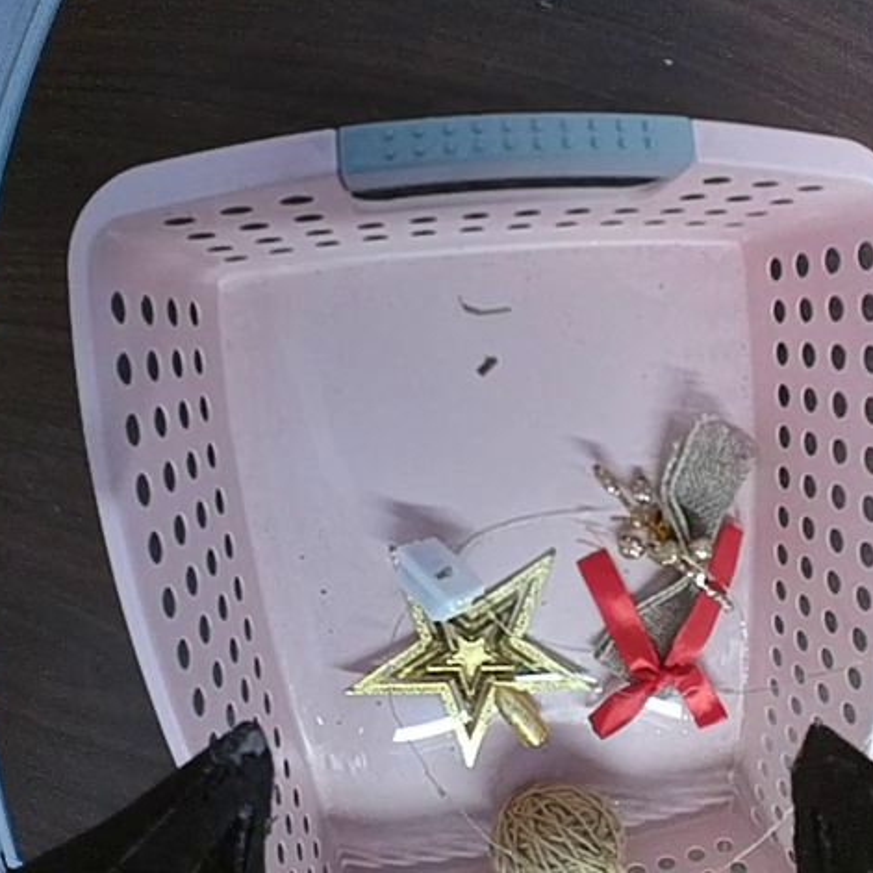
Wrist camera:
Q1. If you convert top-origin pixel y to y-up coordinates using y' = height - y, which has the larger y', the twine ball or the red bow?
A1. The red bow.

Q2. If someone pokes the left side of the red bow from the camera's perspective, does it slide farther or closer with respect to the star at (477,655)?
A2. Farther.

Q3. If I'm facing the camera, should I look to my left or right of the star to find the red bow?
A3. Left.

